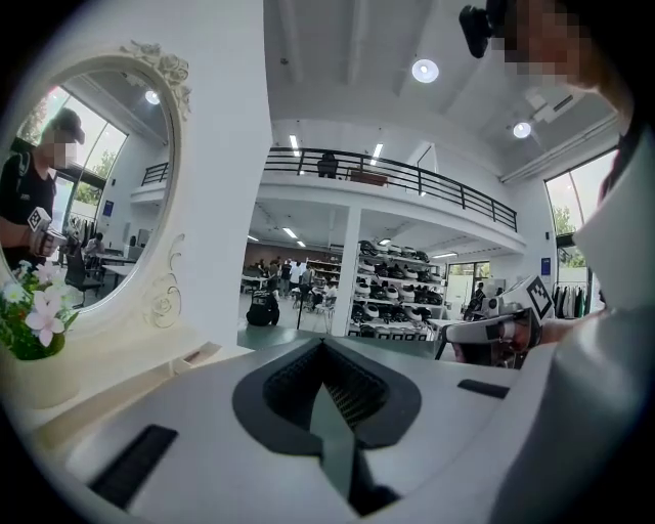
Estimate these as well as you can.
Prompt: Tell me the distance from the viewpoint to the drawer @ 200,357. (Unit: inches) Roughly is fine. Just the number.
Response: 13

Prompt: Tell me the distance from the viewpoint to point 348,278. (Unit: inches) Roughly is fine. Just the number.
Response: 106

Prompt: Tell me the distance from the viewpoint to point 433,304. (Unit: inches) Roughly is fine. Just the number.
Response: 108

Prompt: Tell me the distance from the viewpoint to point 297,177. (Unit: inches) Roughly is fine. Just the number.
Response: 106

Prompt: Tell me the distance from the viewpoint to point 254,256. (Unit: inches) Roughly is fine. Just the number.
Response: 228

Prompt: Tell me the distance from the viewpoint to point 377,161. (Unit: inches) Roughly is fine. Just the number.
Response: 120

